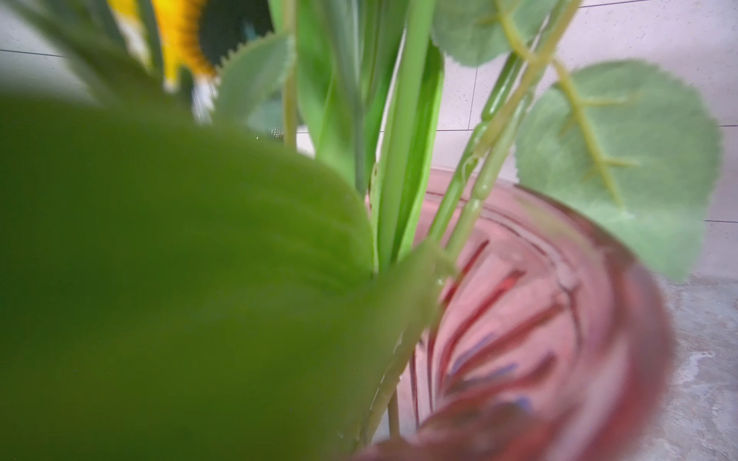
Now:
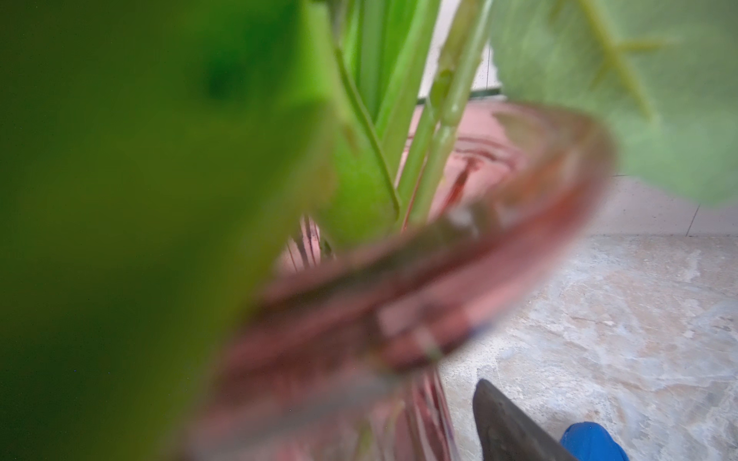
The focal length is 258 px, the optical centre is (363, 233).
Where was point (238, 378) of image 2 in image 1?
moved
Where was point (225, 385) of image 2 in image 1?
moved
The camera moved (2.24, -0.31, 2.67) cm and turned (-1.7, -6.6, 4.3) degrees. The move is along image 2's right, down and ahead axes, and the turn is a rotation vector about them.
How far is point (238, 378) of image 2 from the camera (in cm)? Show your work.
Match in image 1: it moved, so can't triangulate
Depth ≈ 6.3 cm
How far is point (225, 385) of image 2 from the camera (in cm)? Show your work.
Match in image 1: it moved, so can't triangulate
Depth ≈ 6.2 cm
